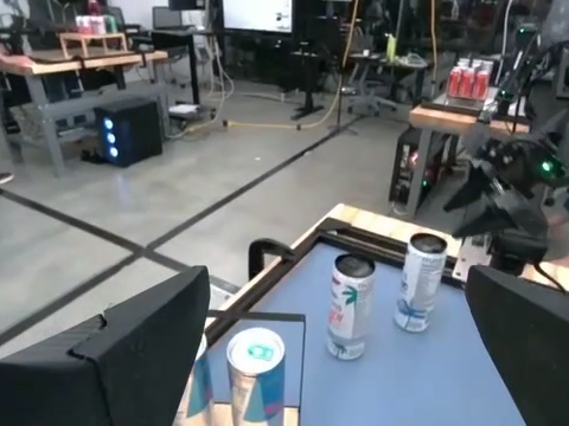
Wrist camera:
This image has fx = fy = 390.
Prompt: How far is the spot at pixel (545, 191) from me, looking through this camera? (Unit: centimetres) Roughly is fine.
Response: The depth is 51 centimetres.

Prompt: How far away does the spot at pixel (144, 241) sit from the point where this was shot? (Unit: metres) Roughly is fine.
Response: Maybe 2.14 metres.

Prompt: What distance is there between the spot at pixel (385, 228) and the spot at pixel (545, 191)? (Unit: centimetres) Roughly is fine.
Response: 37 centimetres

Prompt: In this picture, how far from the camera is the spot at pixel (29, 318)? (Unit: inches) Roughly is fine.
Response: Maybe 64 inches.

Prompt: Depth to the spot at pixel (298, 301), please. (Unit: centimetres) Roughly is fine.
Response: Somewhere near 67 centimetres.

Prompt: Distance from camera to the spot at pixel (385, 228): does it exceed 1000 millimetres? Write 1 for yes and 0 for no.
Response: 0

